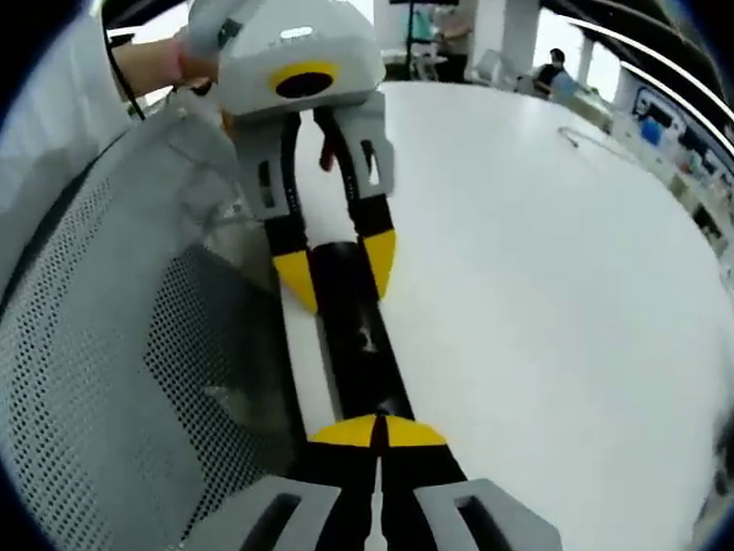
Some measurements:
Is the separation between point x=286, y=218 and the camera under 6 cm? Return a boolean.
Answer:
false
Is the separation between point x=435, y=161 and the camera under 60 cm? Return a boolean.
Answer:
true
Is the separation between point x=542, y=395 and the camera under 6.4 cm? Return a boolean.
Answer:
false
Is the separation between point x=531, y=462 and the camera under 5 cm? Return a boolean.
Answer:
false
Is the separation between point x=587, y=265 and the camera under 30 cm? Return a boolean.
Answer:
true
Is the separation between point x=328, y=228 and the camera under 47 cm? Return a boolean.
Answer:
true
